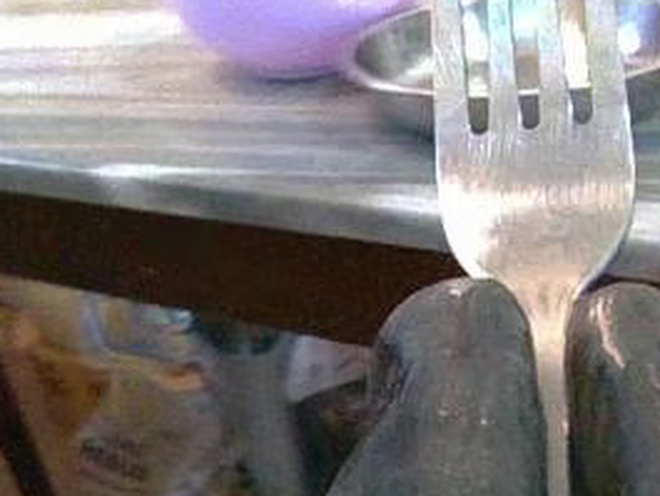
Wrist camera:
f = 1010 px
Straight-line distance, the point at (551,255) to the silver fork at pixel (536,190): 10 mm.
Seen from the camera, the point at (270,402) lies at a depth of 1120 mm.
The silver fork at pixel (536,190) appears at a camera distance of 117 mm.
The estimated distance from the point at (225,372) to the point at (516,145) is 970 mm.
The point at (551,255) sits 111 mm from the camera.
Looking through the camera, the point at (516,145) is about 123 mm away.
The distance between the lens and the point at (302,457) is 1178 mm.
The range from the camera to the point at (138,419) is 1095 mm.
